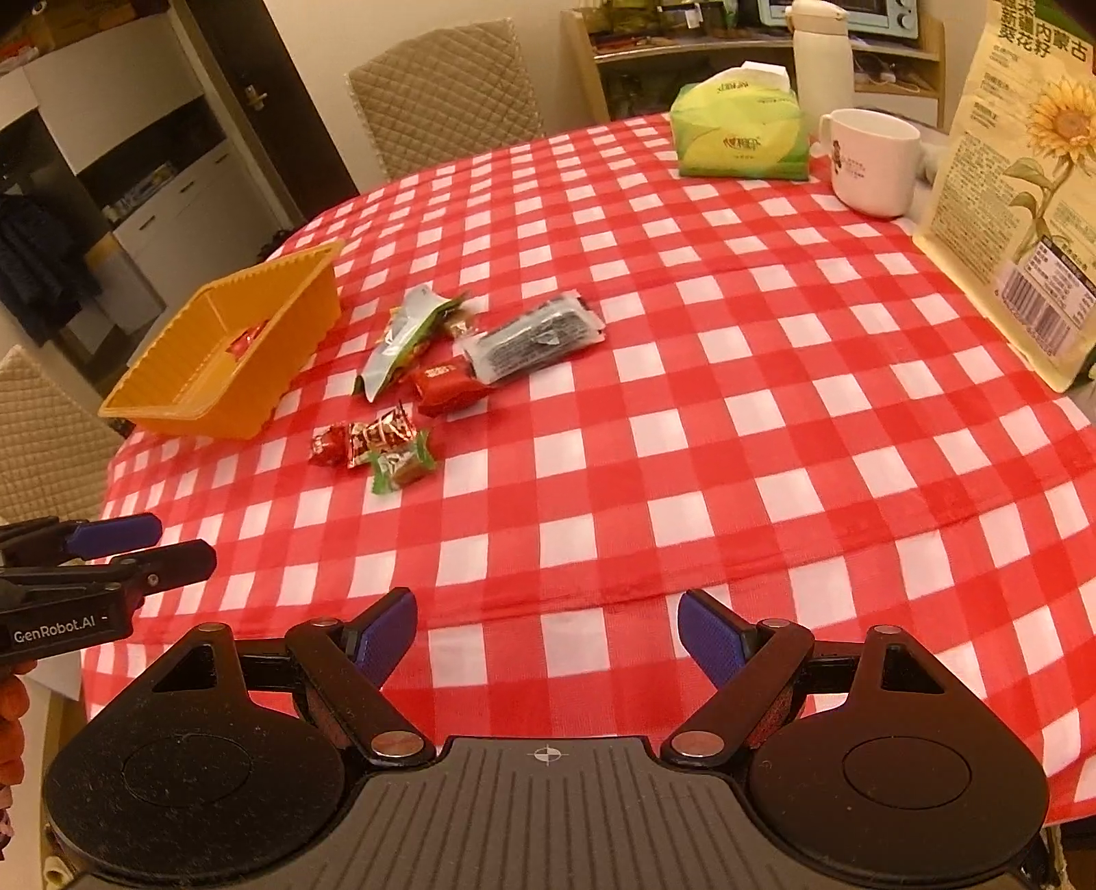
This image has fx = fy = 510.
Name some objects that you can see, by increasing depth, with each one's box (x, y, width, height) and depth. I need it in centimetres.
green candy wrapper: [369, 431, 67, 63]; 28.7 cm
white mug: [820, 109, 103, 109]; 28.9 cm
red wrapped candy: [410, 357, 81, 61]; 29.7 cm
red wrapped candy: [355, 403, 63, 50]; 30.9 cm
red wrapped candy: [309, 424, 40, 42]; 31.0 cm
clear plastic snack packet: [463, 292, 142, 93]; 31.3 cm
green white snack packet: [362, 285, 98, 118]; 35.8 cm
green tissue pack: [670, 68, 140, 113]; 36.5 cm
yellow plastic basket: [99, 242, 244, 197]; 47.7 cm
beige quilted chair: [348, 19, 196, 160]; 96.9 cm

